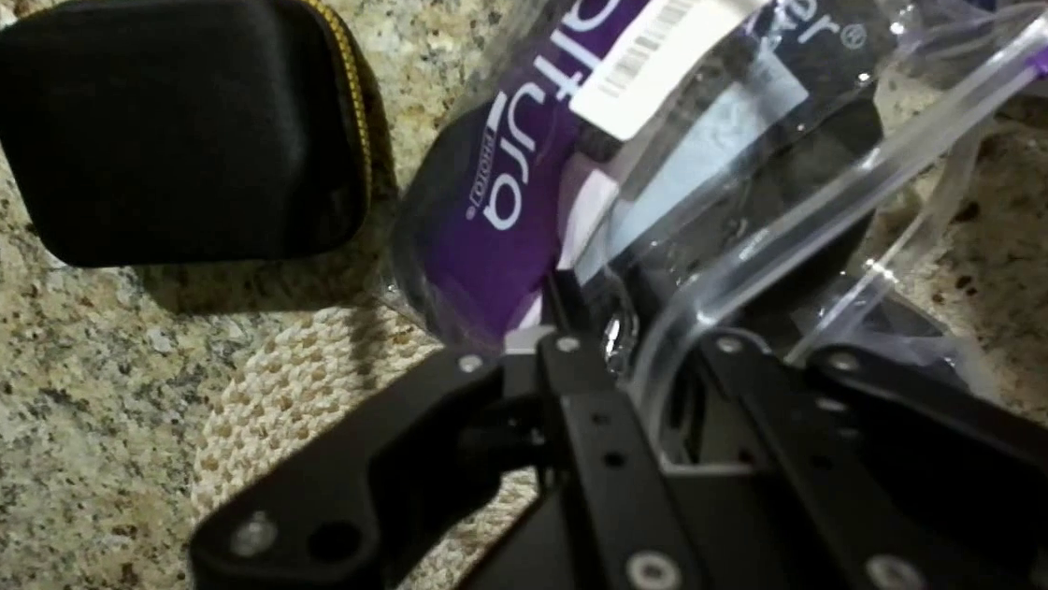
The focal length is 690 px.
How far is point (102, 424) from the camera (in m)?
0.364
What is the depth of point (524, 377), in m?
0.126
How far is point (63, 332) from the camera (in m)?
0.345
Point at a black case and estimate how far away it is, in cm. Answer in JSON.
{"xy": [174, 100], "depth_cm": 23.2}
